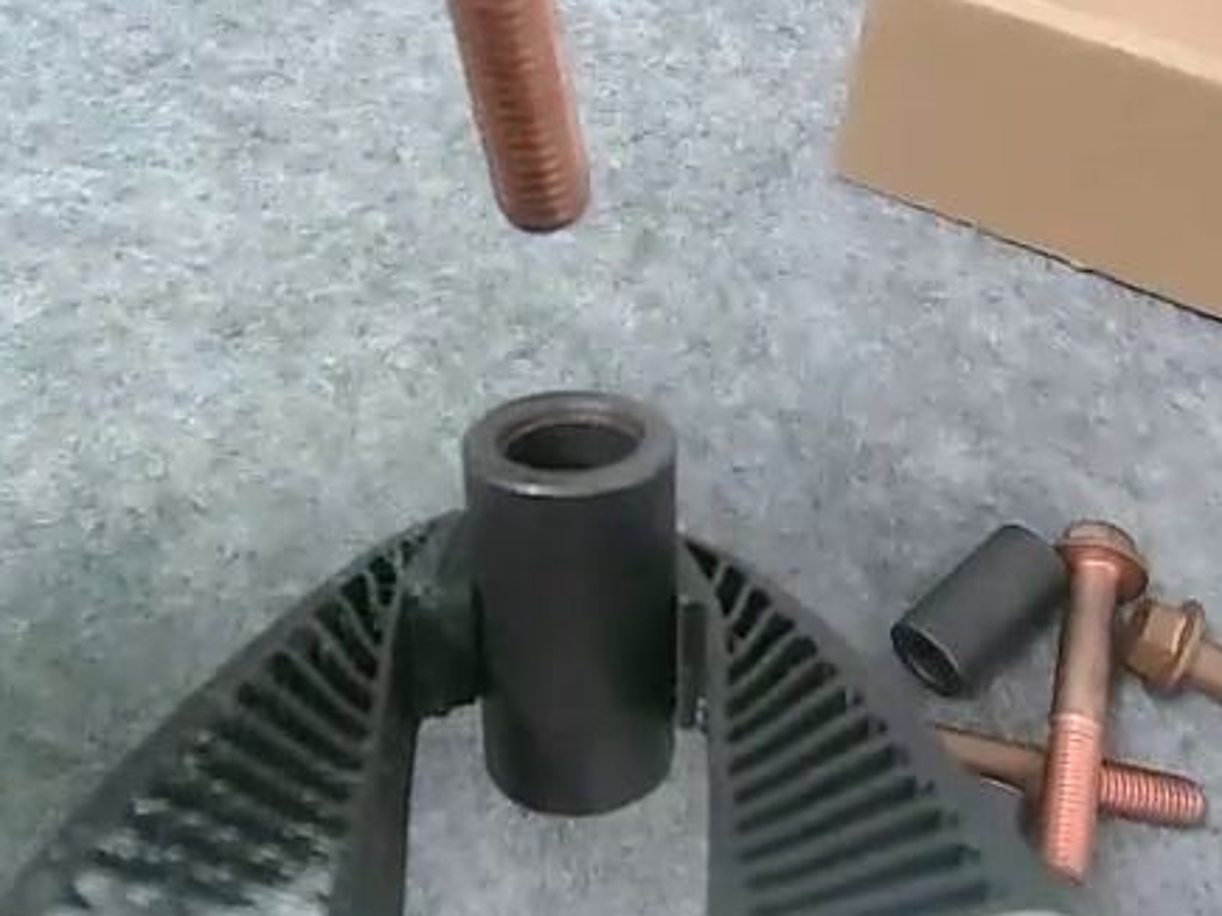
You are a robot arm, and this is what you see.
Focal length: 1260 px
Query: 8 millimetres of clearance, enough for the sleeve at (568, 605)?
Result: no
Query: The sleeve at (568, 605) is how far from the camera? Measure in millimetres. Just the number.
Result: 114
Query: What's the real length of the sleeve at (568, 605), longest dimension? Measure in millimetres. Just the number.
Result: 42
